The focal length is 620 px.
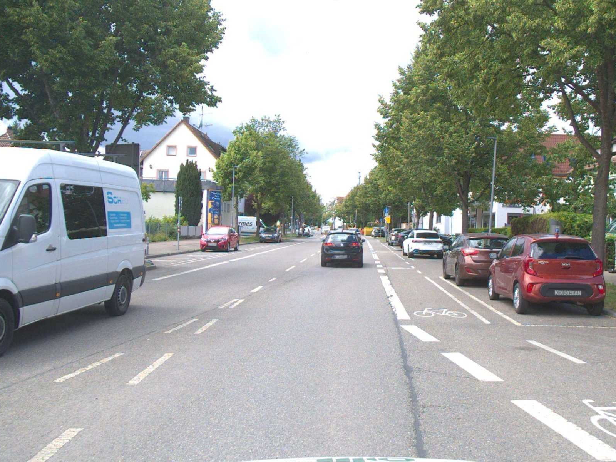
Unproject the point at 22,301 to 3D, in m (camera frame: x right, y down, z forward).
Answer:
(-3.57, 0.84, 7.94)

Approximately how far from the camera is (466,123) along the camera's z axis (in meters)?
33.1

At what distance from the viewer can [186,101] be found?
20771mm

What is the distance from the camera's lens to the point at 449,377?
21.9 ft

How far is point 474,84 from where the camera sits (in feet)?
51.3

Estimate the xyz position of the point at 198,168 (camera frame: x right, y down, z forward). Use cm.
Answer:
(-988, -534, 5647)

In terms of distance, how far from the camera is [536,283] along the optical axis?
1146cm

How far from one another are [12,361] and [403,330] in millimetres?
5387

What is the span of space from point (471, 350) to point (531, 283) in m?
4.05

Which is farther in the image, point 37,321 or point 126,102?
point 126,102

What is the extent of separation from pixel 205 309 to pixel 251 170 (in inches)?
1725

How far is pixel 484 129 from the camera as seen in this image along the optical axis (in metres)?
33.4

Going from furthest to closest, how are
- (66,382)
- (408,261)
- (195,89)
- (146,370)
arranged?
(408,261), (195,89), (146,370), (66,382)

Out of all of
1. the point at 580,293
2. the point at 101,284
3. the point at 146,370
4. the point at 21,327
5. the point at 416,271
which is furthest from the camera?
the point at 416,271

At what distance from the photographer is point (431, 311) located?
12.0m

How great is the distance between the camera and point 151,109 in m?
21.4

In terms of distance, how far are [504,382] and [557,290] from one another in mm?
5297

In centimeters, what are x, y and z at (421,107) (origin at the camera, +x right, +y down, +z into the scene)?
(604, -628, 3291)

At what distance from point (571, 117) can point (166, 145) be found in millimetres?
50498

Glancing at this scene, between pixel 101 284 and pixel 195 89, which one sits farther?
pixel 195 89

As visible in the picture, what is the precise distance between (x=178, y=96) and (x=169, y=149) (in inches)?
1754

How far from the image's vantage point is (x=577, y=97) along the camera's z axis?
697 inches
